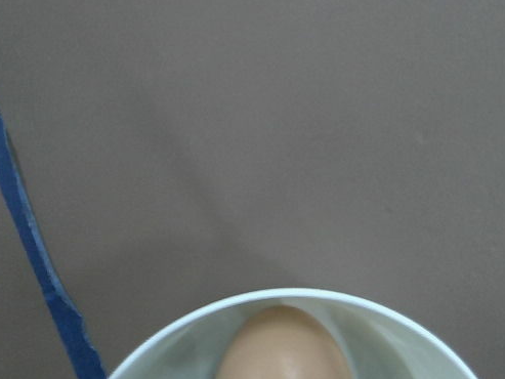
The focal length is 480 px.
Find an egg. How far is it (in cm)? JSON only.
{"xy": [284, 366], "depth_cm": 14.3}
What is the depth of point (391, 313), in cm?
12.3
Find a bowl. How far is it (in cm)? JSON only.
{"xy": [405, 369], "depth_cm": 15.5}
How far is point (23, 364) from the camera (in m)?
0.171
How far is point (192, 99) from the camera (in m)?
0.173
